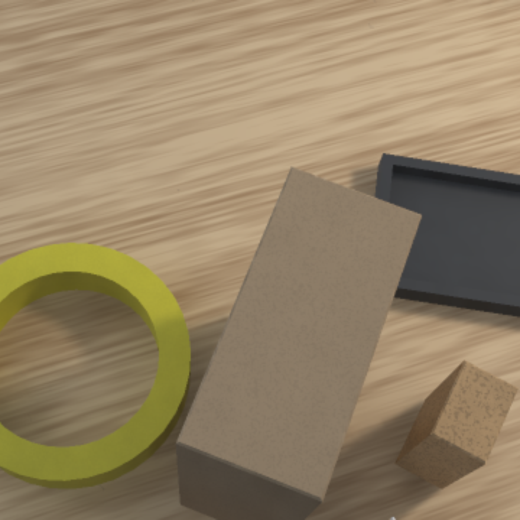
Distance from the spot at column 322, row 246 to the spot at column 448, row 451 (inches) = 4.4 inches
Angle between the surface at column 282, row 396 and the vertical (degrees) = 90°
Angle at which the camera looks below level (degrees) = 68°
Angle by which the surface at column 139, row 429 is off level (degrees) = 0°
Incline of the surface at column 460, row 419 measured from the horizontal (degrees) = 0°
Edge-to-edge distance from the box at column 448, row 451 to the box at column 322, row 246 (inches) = 1.4 inches
